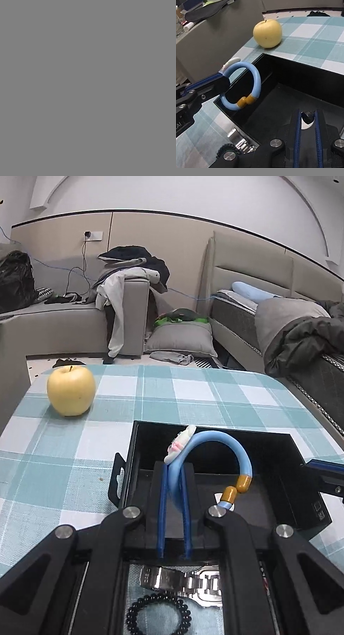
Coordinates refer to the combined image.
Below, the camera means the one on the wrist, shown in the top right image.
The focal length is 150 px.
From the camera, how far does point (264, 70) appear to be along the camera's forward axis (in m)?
0.26

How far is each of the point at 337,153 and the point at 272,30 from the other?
33.0cm

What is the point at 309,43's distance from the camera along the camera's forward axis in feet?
1.12

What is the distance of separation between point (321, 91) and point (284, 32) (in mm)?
284

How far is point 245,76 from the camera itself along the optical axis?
244 mm

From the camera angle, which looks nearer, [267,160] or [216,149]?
[267,160]

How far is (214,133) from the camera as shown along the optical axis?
279mm

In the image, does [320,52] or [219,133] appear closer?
[219,133]

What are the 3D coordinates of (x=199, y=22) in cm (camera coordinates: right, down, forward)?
(-20.5, -18.5, 43.1)

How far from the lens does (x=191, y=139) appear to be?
0.30m

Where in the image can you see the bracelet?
[244,85]

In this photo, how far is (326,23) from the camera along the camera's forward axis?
0.39 meters

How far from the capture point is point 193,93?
147 mm

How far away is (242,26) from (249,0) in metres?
0.10

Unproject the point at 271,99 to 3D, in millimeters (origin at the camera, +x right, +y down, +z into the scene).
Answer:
(20, 28, 272)

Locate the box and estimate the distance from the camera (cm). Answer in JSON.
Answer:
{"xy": [328, 85], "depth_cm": 18.5}

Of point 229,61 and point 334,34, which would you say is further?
point 334,34

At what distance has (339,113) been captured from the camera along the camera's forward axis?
0.645 feet

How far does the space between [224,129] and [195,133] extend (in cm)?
8.4
